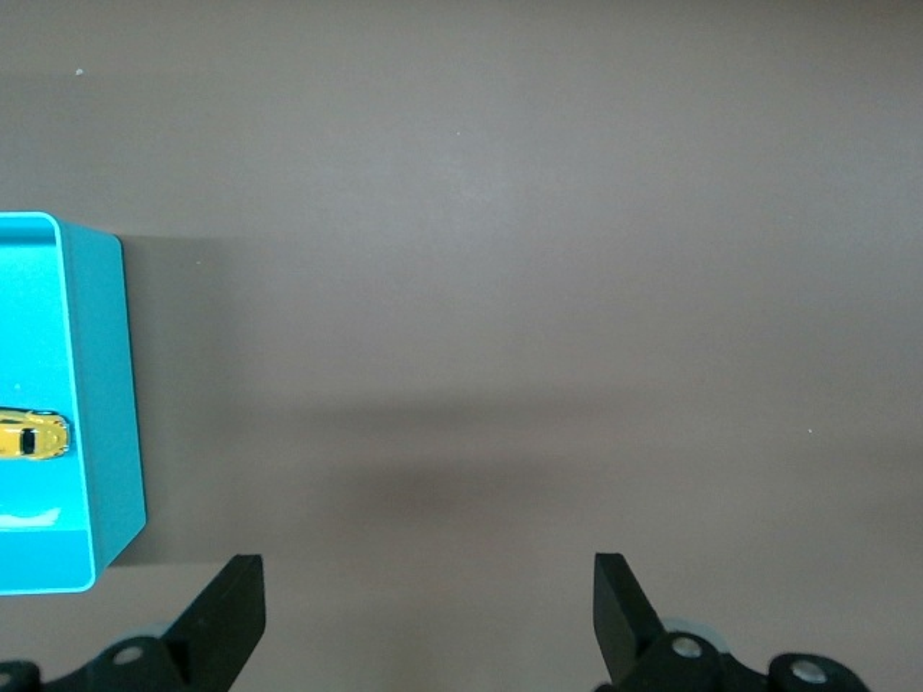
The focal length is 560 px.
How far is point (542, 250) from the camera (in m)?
0.555
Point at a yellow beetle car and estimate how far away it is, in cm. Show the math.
Pixel: (33, 436)
Edge pixels: (34, 411), (34, 460)
Apparent span = 460 - 411 = 49 px
Actual span ≈ 4.7 cm
Distance from the camera = focal length · actual span / apparent span = 560 · 4.7 / 49 = 53.7 cm
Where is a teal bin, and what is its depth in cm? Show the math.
Pixel: (78, 371)
Edge pixels: (72, 225), (72, 590)
Apparent span = 590 - 225 = 365 px
Actual span ≈ 31.3 cm
Distance from the camera = focal length · actual span / apparent span = 560 · 31.3 / 365 = 48.0 cm
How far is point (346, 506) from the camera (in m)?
0.585
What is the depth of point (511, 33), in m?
0.526
